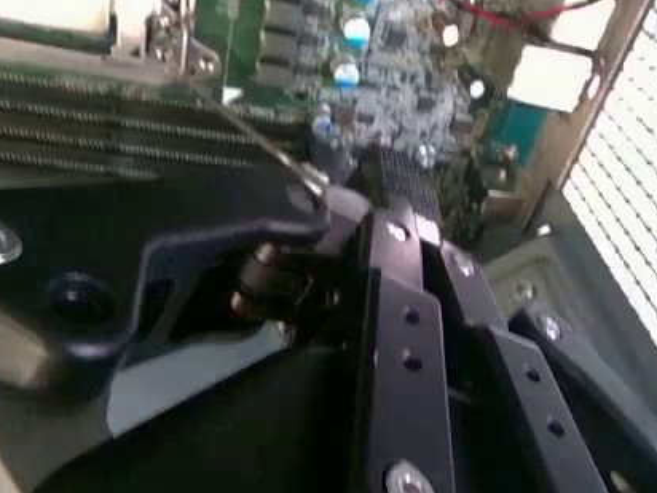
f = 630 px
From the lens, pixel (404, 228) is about 12.6 centimetres away.
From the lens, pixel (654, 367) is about 15.0 centimetres away.
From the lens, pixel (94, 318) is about 7.4 centimetres away.
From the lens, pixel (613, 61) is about 17.5 centimetres away.
